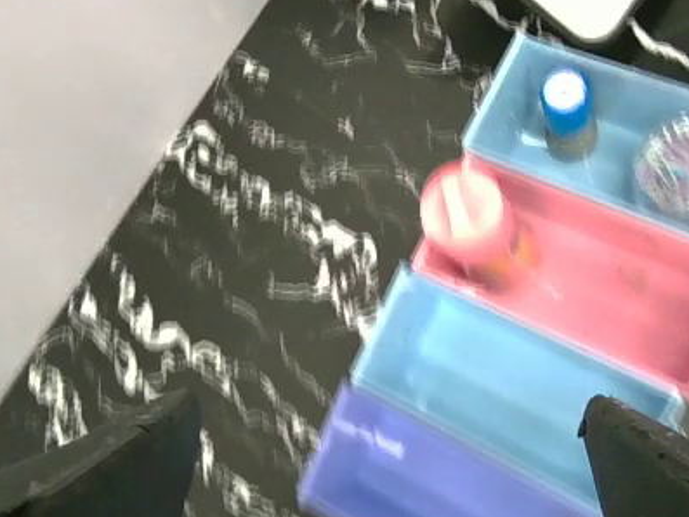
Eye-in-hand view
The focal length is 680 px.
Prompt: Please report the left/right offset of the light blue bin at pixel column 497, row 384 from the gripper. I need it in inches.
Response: Roughly 2.5 inches right for the light blue bin at pixel column 497, row 384.

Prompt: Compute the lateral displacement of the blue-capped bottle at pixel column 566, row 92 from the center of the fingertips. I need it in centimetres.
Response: 9.4 centimetres right to line up with the blue-capped bottle at pixel column 566, row 92.

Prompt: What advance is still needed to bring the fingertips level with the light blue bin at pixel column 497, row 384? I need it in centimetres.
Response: Approximately 17.1 centimetres.

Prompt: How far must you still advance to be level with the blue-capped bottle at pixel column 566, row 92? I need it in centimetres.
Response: About 26.4 centimetres, forward only.

